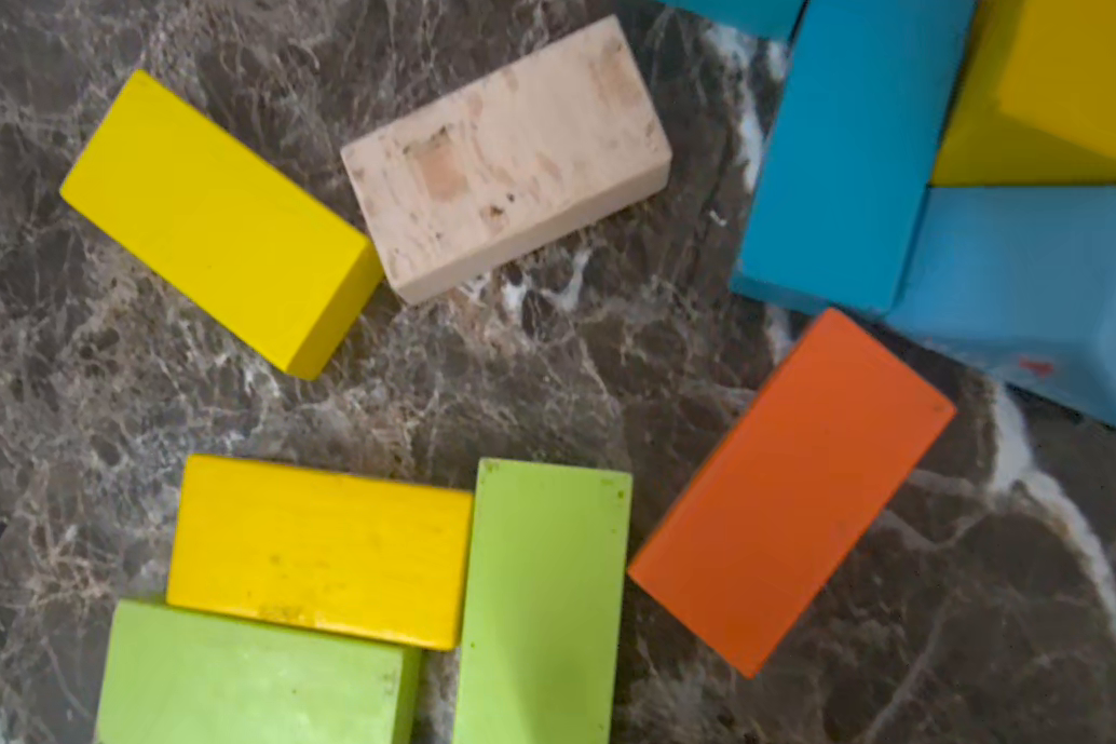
Question: Would a ruler show the yellow block at (x=196, y=205) as wider than 3 inches? Yes or no?
Answer: No.

Question: Quick check: width of the orange block at (x=844, y=421)? I need it in inches.
Answer: Approximately 1.2 inches.

Question: how long is the orange block at (x=844, y=421)
I need it in inches.
Answer: Approximately 2.3 inches.

Question: From end to end, how long is the yellow block at (x=196, y=205)? I need it in inches.
Answer: Approximately 2.5 inches.

